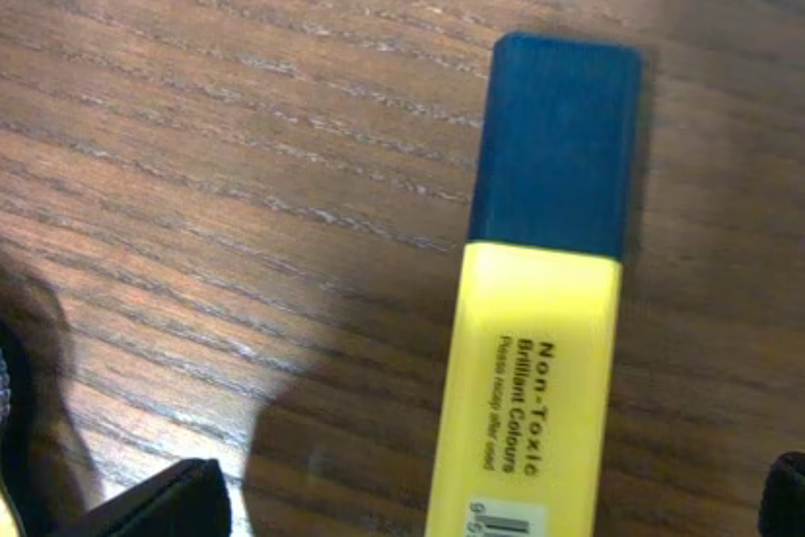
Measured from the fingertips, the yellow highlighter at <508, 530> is 0.5 cm away.
